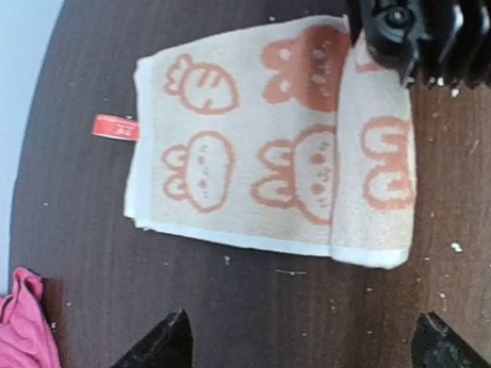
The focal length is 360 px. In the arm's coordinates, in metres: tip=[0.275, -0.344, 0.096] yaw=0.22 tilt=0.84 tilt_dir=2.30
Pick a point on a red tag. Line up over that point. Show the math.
Red tag: at (110, 127)
Going straight down, the gripper lands at: (381, 298)
Offset right in the picture ≈ -0.181 m
Offset up in the picture ≈ 0.107 m
Picture right, in the arm's axes = (cos(yaw), sin(yaw)) = (cos(0.22), sin(0.22)) = (0.976, 0.218)
Picture up, in the arm's axes = (-sin(yaw), cos(yaw)) = (-0.218, 0.976)
Move = offset right × picture right + offset up × picture up = -0.181 × (0.976, 0.218) + 0.107 × (-0.218, 0.976) = (-0.200, 0.065) m
New position = tip + move = (0.275, -0.344) + (-0.200, 0.065) = (0.075, -0.279) m
Length of the move = √((-0.200)² + 0.065²) = 0.210 m
Already lined up (within 0.02 m)? 0.210 ≥ 0.02, so no
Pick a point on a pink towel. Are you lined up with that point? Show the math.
Pink towel: at (19, 364)
Going straight down, the gripper lands at: (381, 298)
Offset right in the picture ≈ -0.412 m
Offset up in the picture ≈ -0.147 m
Picture right, in the arm's axes = (cos(yaw), sin(yaw)) = (cos(0.22), sin(0.22)) = (0.976, 0.218)
Picture up, in the arm's axes = (-sin(yaw), cos(yaw)) = (-0.218, 0.976)
Move = offset right × picture right + offset up × picture up = -0.412 × (0.976, 0.218) + (-0.147) × (-0.218, 0.976) = (-0.370, -0.233) m
New position = tip + move = (0.275, -0.344) + (-0.370, -0.233) = (-0.095, -0.577) m
Length of the move = √((-0.370)² + (-0.233)²) = 0.437 m
Lined up (within 0.02 m)? 0.437 ≥ 0.02, so no
